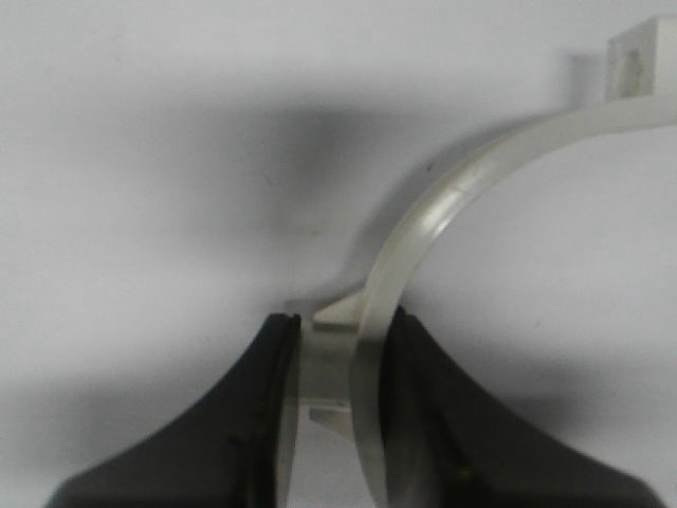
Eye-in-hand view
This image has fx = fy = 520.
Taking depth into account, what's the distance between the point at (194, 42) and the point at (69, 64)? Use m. Roughly 0.029 metres in a straight line.
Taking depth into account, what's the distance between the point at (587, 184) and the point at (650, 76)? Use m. Roughly 0.041 metres in a straight line.
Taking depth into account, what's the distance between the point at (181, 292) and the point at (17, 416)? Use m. Roughly 0.049 metres in a straight line.
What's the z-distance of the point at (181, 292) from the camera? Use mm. The depth is 130 millimetres.
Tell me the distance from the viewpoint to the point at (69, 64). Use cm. The depth is 12.2 centimetres.
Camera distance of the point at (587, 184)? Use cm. 14.4 centimetres, roughly.
